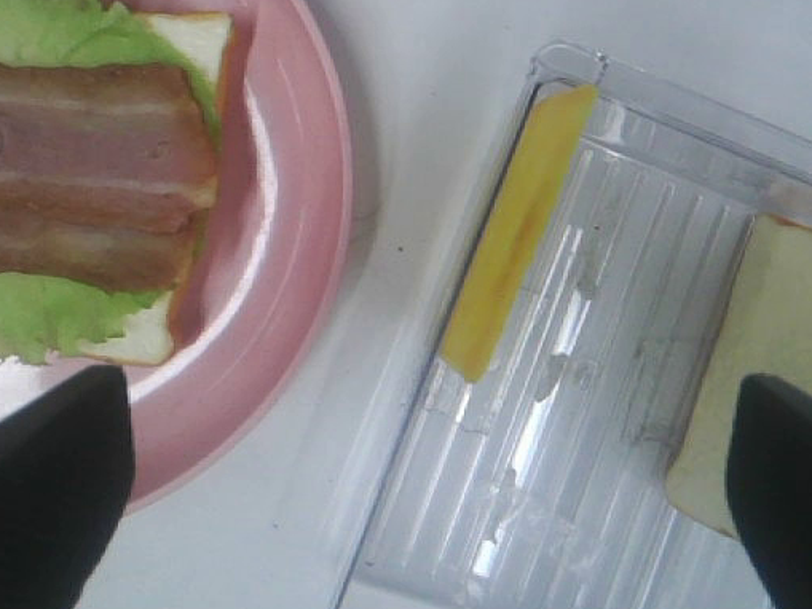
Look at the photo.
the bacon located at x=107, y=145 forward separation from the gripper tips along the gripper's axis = 12.4 cm.
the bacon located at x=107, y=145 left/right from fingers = 9.3 cm left.
